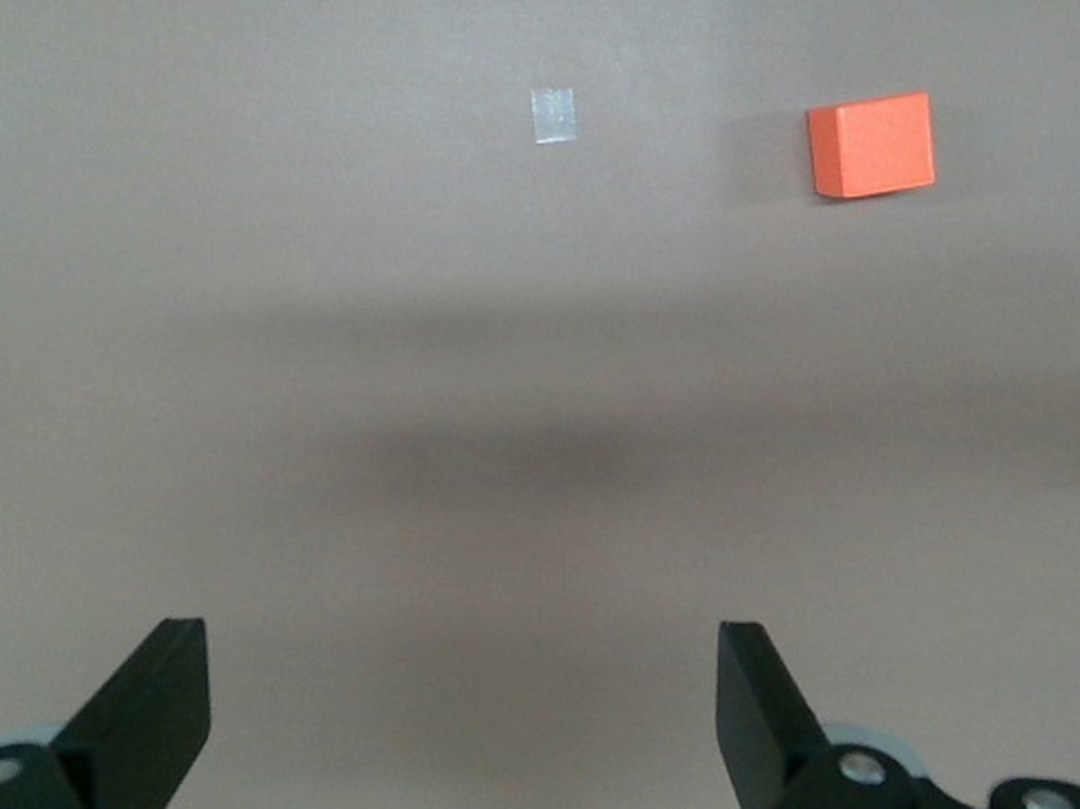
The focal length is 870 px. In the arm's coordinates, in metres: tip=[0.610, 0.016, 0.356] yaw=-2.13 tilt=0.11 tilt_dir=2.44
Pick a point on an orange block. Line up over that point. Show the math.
Orange block: at (873, 146)
Going straight down, the gripper lands at: (510, 301)
Gap right in the image ≈ 0.197 m
Gap up in the image ≈ 0.088 m
Image right, in the arm's axes = (cos(yaw), sin(yaw)) = (cos(-2.13), sin(-2.13)) = (-0.531, -0.848)
Image up, in the arm's axes = (-sin(yaw), cos(yaw)) = (0.848, -0.531)
Move = gap right × image right + gap up × image up = 0.197 × (-0.531, -0.848) + 0.088 × (0.848, -0.531) = (-0.030, -0.214) m
Target = tip + move = (0.610, 0.016) + (-0.030, -0.214) = (0.580, -0.198) m
Length of the move = √((-0.030)² + (-0.214)²) = 0.216 m
Lined up to begin with (within 0.02 m)? 0.216 ≥ 0.02, so no
